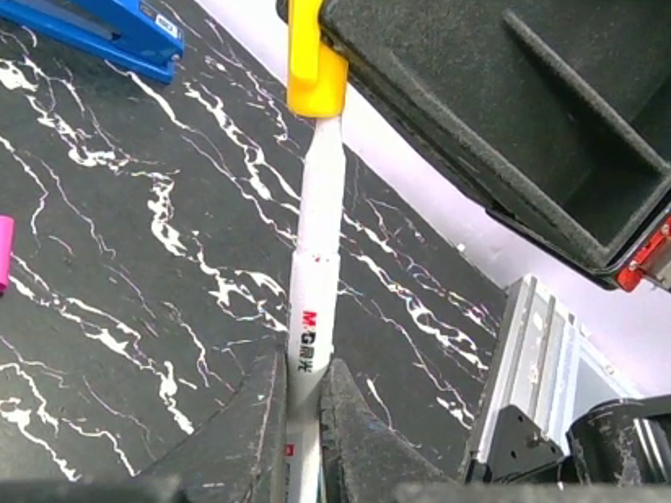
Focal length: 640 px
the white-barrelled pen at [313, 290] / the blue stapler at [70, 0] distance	393 millimeters
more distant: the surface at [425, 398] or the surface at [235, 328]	the surface at [425, 398]
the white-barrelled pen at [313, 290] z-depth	130 millimeters
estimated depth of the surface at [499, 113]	128 millimeters
